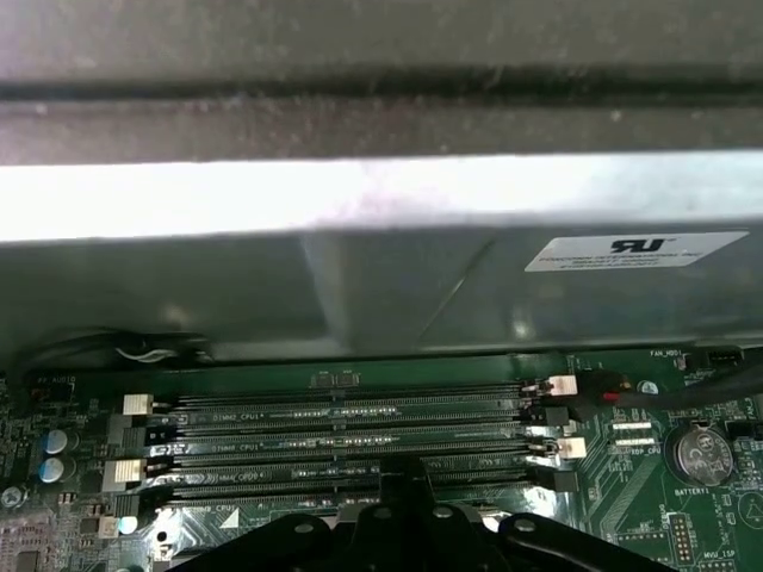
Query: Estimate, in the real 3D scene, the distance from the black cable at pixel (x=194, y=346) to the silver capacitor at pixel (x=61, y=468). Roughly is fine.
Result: 2 inches.
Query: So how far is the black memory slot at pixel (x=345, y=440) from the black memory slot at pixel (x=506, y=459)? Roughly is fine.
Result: 2 inches.
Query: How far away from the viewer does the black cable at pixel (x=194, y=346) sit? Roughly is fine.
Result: 6 inches.
